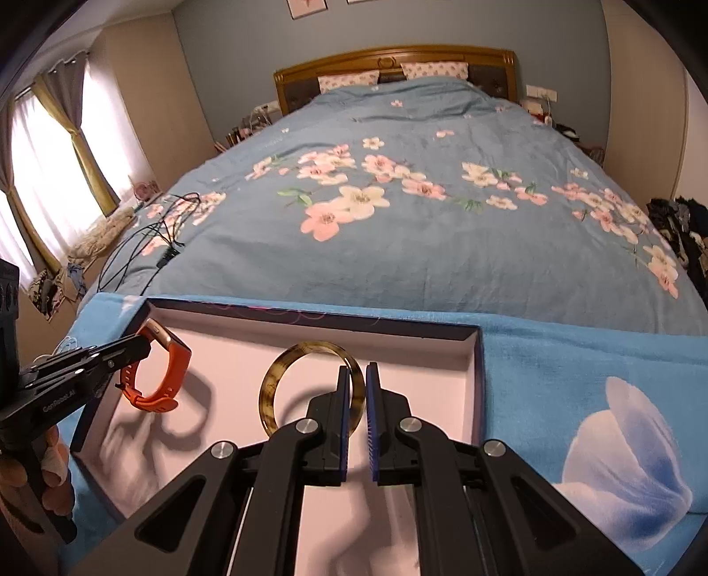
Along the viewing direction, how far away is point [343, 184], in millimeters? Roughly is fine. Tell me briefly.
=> I'd say 450 millimeters.
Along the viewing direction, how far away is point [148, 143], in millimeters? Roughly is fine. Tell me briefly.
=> I'd say 1464 millimeters.
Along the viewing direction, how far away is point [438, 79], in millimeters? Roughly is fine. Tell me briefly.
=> I'd say 1146 millimeters.
